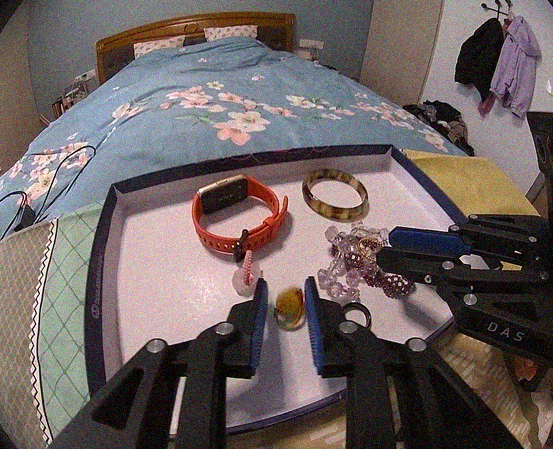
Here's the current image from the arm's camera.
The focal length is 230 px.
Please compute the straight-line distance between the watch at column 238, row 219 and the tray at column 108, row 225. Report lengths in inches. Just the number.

4

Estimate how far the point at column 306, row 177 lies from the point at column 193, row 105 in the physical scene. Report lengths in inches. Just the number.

16

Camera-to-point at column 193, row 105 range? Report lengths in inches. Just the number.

18

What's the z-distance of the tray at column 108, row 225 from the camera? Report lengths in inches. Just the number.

6

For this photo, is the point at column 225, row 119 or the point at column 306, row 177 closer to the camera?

point at column 306, row 177

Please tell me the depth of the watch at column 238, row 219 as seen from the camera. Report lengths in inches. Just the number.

7

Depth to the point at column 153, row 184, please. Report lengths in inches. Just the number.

7

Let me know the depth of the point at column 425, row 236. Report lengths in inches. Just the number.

5

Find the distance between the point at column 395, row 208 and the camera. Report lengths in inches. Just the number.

8

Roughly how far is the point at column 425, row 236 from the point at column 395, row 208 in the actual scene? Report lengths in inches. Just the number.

3

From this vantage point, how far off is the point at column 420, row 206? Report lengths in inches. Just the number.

8

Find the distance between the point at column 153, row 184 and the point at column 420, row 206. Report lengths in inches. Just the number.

10

